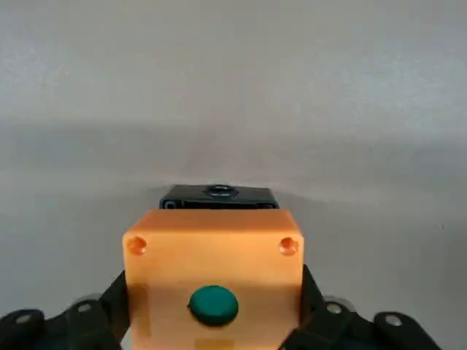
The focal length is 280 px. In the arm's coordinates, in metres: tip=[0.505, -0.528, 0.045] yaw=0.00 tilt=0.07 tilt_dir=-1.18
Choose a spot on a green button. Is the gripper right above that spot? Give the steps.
Green button: pixel (214, 305)
Going straight down, the gripper lands at: (219, 270)
Gap right in the picture ≈ 0.000 m
Gap up in the picture ≈ 0.004 m
Picture right, in the arm's axes = (cos(yaw), sin(yaw)) = (cos(0.00), sin(0.00)) = (1.000, 0.000)
Picture up, in the arm's axes = (-sin(yaw), cos(yaw)) = (0.000, 1.000)
Move = gap right × picture right + gap up × picture up = 0.000 × (1.000, 0.000) + 0.004 × (0.000, 1.000) = (0.000, 0.004) m
New position = tip + move = (0.505, -0.528) + (0.000, 0.004) = (0.505, -0.524) m
Length of the move = √(0.000² + 0.004²) = 0.004 m
Lined up (within 0.02 m)? 0.004 < 0.02, so yes
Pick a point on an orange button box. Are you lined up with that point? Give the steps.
Orange button box: pixel (211, 255)
Going straight down, the gripper lands at: (219, 270)
Gap right in the picture ≈ -0.001 m
Gap up in the picture ≈ 0.027 m
Picture right, in the arm's axes = (cos(yaw), sin(yaw)) = (cos(0.00), sin(0.00)) = (1.000, 0.000)
Picture up, in the arm's axes = (-sin(yaw), cos(yaw)) = (0.000, 1.000)
Move = gap right × picture right + gap up × picture up = -0.001 × (1.000, 0.000) + 0.027 × (0.000, 1.000) = (-0.001, 0.027) m
New position = tip + move = (0.505, -0.528) + (-0.001, 0.027) = (0.504, -0.501) m
Length of the move = √((-0.001)² + 0.027²) = 0.027 m
Lined up (within 0.02 m)? 0.027 ≥ 0.02, so no
